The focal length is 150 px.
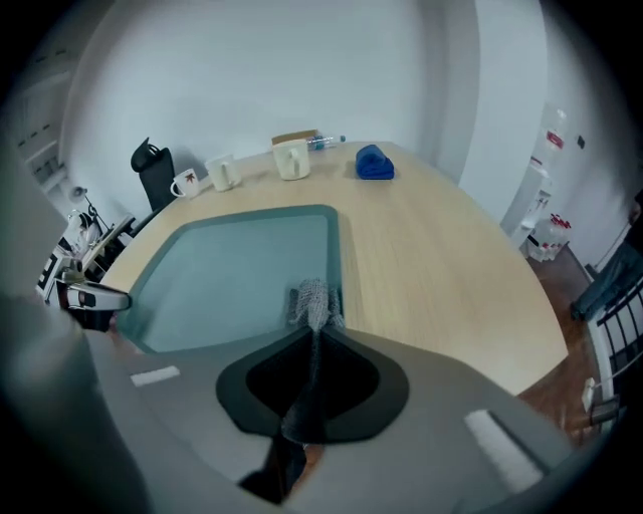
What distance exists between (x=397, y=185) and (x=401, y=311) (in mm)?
272

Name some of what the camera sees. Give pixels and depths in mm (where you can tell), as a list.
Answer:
- tray (231, 271): 176 mm
- grey mesh cloth (310, 298)

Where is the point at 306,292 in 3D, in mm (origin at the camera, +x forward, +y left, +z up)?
(123, 11, -34)

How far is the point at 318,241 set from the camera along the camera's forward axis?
19.3 cm

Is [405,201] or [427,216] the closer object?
[427,216]

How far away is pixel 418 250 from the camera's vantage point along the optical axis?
16.2cm

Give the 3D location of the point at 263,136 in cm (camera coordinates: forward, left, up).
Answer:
(72.0, 32.7, 67.8)

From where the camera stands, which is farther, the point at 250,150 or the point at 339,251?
the point at 250,150

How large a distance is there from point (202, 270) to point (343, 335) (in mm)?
208

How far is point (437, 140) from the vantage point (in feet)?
2.006

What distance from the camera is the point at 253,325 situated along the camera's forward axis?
129 millimetres

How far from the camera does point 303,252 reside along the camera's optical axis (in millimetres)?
183

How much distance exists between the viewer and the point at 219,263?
0.188m

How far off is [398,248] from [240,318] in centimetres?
19.2

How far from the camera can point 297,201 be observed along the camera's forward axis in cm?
27.7

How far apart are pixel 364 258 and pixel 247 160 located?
0.878m

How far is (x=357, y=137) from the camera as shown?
0.697m

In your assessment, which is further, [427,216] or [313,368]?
[427,216]
